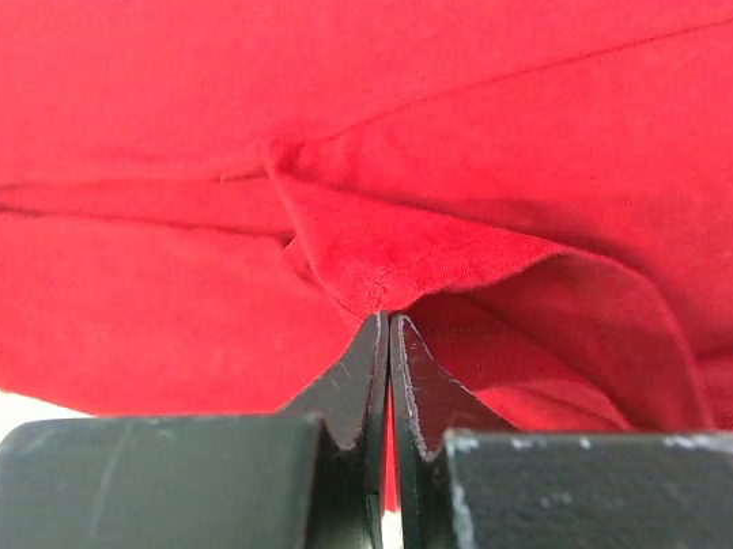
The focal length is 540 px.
The distance from the camera to pixel (354, 26) is 19 centimeters.
In the real scene, pixel (622, 196) and pixel (506, 339) are separated by 6 centimeters, point to point.
Along the camera's viewing axis, pixel (414, 163) is 19 centimeters out.
In the real scene, pixel (52, 231) and pixel (354, 26) are separated by 21 centimeters, point to point.
Comparing pixel (622, 196) and pixel (52, 231), the more distant object is pixel (52, 231).
In camera coordinates, pixel (405, 2) has a depth of 18 centimeters.
The range from the camera to pixel (347, 309) is 16 centimeters.
